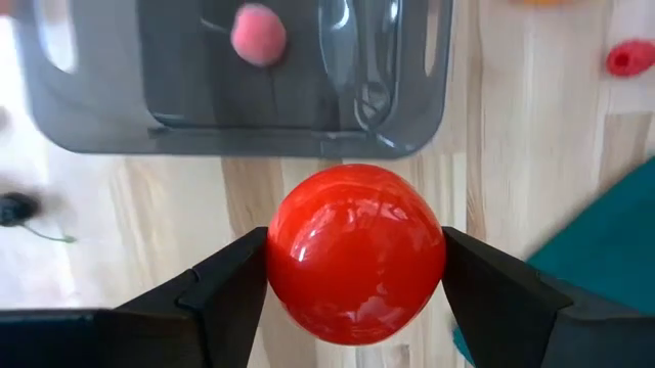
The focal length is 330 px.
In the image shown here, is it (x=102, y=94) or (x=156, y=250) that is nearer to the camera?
(x=102, y=94)

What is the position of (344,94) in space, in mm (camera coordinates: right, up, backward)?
(10, 64, -230)

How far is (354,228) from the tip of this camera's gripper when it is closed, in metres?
0.023

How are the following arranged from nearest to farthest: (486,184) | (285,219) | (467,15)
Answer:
(285,219), (467,15), (486,184)

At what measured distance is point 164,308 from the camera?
5.7cm

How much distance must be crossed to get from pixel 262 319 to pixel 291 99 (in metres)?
0.174

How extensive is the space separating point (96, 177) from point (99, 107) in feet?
0.171

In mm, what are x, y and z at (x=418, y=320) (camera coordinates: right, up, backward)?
(70, -106, -262)

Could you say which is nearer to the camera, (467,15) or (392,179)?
(392,179)

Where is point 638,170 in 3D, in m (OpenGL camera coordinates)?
(0.216, 0.012, -0.229)

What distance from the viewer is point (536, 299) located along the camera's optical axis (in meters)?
0.064

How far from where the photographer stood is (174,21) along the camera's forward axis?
22.5 centimetres

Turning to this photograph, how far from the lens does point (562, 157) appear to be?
0.234m

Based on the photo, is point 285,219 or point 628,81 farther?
point 628,81

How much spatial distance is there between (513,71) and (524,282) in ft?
0.662

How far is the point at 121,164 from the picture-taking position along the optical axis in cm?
24.6

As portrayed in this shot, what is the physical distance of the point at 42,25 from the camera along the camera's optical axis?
228 mm

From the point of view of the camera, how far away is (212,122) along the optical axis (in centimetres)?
23.7

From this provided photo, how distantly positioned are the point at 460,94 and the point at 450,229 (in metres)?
0.154

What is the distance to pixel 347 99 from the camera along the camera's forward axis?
23.1 cm

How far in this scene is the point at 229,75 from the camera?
0.230 meters

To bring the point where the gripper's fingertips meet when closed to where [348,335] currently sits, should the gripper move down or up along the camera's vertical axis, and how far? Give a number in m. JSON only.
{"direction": "down", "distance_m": 0.023}

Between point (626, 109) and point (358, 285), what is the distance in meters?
0.252

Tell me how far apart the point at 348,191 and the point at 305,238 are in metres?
0.018

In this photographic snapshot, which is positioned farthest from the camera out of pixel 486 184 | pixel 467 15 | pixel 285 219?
pixel 486 184

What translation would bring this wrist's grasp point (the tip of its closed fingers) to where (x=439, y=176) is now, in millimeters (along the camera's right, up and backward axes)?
(69, 27, -130)

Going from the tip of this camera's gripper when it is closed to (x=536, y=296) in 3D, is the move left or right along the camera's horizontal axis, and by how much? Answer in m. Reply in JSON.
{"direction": "right", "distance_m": 0.030}
